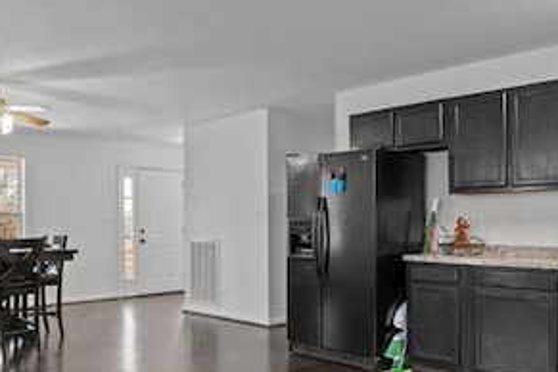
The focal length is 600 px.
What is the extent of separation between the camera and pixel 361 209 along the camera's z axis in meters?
4.97

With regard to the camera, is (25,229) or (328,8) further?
(25,229)

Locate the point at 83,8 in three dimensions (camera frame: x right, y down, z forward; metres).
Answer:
(-1.19, -1.07, 3.57)

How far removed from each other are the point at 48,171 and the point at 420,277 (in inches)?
222

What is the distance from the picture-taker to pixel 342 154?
5180 mm

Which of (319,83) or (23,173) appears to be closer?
(319,83)

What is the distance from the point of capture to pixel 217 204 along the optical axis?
7454 millimetres

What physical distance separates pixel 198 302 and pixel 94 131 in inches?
111

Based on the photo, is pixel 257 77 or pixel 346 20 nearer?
pixel 346 20

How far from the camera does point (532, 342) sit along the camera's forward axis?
421cm

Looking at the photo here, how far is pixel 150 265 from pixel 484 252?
18.6ft

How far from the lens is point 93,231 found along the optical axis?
341 inches

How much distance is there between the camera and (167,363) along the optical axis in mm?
4793

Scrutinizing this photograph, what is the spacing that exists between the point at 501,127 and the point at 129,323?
4383 mm

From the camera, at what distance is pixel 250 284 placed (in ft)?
22.9

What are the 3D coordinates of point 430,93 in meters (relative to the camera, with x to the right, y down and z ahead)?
(1.24, -0.77, 5.44)

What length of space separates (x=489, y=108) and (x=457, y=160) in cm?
43

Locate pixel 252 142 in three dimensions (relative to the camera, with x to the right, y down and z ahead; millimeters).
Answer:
(-345, -491, 7104)

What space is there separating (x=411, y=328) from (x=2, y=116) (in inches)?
150

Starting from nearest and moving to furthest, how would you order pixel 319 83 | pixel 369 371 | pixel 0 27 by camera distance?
pixel 0 27
pixel 369 371
pixel 319 83

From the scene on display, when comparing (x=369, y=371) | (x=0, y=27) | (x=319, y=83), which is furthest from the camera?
(x=319, y=83)

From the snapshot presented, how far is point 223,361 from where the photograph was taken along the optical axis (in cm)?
494

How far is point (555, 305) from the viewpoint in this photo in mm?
4151
